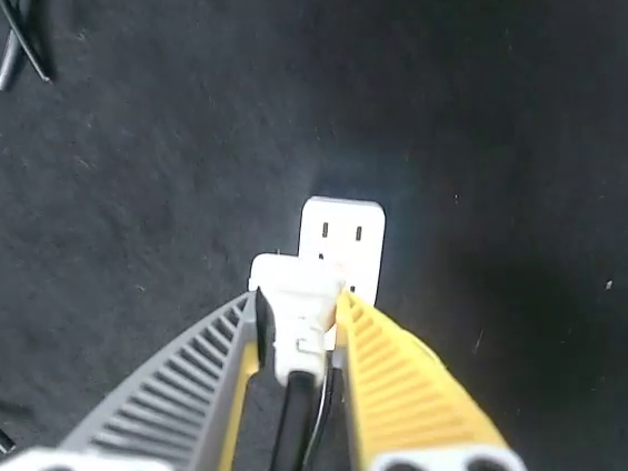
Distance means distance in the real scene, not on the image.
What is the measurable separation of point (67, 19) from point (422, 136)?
0.138 metres

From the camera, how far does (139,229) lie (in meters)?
0.200

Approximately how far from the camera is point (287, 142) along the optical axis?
191mm

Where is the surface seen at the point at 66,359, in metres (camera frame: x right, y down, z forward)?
(-0.105, 0.052, 0.213)

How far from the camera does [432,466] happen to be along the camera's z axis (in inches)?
3.01

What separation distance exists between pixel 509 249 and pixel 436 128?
0.181ft

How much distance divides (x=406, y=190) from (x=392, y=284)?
3.8 centimetres

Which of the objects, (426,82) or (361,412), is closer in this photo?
(361,412)

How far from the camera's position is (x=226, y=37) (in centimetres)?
18.4

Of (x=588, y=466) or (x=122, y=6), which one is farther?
(x=588, y=466)

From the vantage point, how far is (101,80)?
0.188 m

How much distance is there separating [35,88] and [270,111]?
0.090 meters

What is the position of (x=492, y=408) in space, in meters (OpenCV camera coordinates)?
(0.074, 0.071, 0.214)

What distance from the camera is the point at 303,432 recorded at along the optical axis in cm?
11.1

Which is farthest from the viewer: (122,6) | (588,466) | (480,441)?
(588,466)

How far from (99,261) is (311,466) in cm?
12.2

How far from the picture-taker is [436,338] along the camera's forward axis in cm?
20.7

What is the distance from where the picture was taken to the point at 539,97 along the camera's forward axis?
0.187 m

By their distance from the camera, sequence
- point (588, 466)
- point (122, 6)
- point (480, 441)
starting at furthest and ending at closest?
point (588, 466) > point (122, 6) > point (480, 441)

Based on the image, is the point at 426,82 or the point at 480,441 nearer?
the point at 480,441

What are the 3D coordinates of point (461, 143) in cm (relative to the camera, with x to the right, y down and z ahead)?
(5.5, -3.4, 19.1)

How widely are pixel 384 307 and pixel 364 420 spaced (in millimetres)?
116

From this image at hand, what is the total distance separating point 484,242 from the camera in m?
0.199
